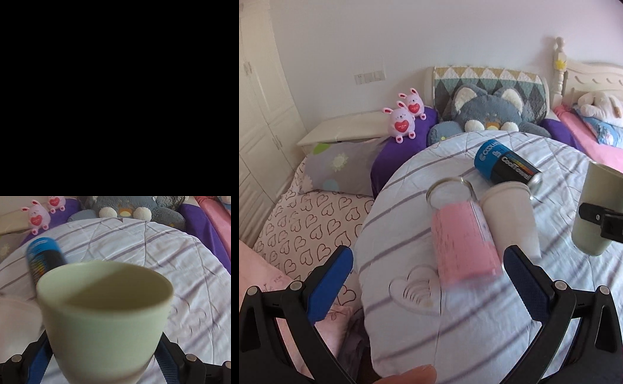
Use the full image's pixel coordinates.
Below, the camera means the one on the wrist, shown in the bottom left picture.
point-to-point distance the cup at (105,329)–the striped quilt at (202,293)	0.204 m.
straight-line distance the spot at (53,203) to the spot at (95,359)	0.859 m.
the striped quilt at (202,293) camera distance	0.206 m.
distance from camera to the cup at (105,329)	0.059 m.
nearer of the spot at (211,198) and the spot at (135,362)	The spot at (135,362).
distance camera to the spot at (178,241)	0.275 m.
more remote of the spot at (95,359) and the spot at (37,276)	The spot at (37,276).
